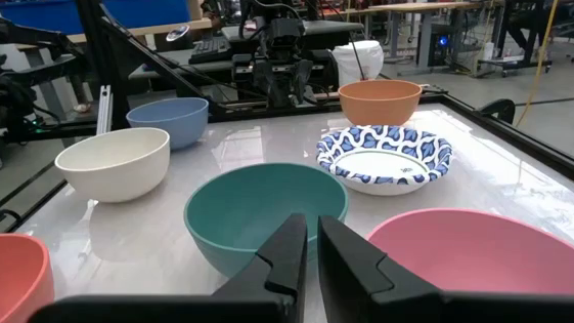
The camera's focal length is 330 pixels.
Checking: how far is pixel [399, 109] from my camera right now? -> 0.585 m
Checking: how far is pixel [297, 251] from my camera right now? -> 0.077 m
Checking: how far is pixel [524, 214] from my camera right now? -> 0.403 m
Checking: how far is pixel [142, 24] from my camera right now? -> 2.269 m
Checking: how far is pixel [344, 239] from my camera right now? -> 0.085 m
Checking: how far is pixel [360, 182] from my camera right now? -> 0.420 m
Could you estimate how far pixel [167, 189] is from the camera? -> 0.524 m
